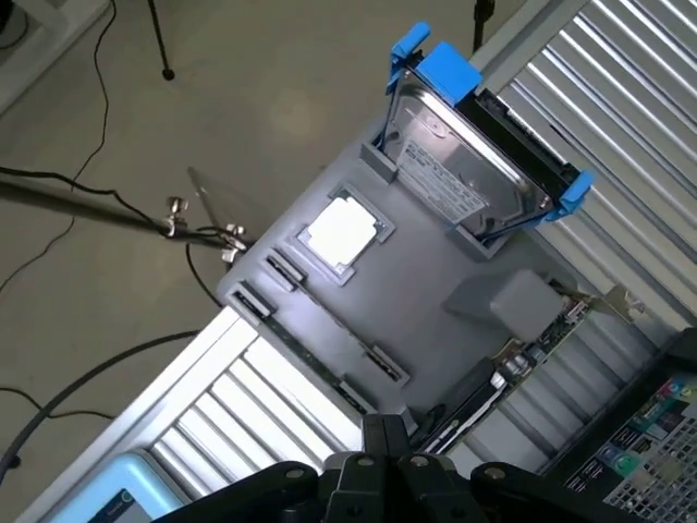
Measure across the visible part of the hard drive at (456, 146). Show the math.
Physical size ≈ 10.2 cm
Endpoints: (394, 92), (539, 219)
Size in pixels = √((539 − 394)² + (219 − 92)²) = 193 px
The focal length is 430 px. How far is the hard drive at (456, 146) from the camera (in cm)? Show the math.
Distance from the camera = focal length × physical size / size in pixels = 430 × 10.2 / 193 = 22.7 cm
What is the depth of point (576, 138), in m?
0.36
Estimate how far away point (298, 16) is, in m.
1.24
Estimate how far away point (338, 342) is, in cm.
34.5
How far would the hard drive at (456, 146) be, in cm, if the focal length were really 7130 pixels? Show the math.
Distance from the camera = focal length × physical size / size in pixels = 7130 × 10.2 / 193 = 376.8 cm
